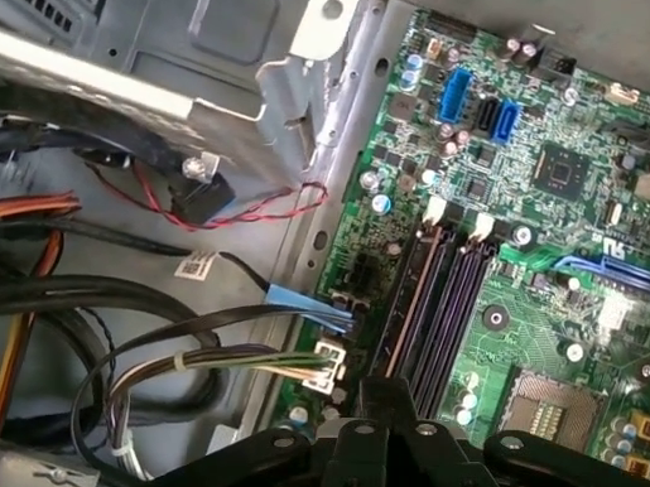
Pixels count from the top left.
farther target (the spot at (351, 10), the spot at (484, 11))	spot at (484, 11)
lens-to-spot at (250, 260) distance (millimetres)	232
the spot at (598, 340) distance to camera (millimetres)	221
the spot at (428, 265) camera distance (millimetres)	212
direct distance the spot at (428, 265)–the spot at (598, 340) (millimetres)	88
